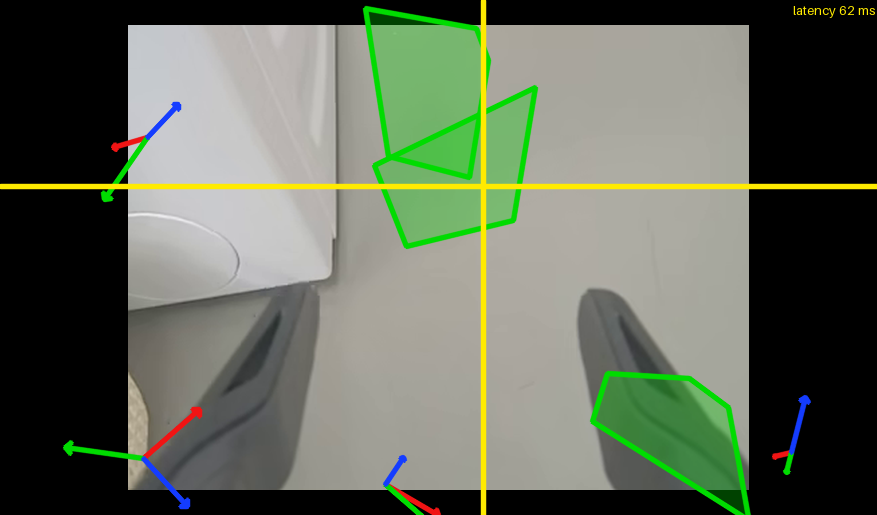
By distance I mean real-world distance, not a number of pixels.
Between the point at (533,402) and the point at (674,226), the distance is 17 cm.
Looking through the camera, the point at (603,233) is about 49 cm away.
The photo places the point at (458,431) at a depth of 42 cm.
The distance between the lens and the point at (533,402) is 42 cm.
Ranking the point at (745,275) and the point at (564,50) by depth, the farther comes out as the point at (564,50).
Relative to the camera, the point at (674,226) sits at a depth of 48 cm.
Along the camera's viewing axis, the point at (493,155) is 54 cm out.
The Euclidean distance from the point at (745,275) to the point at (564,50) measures 27 cm.
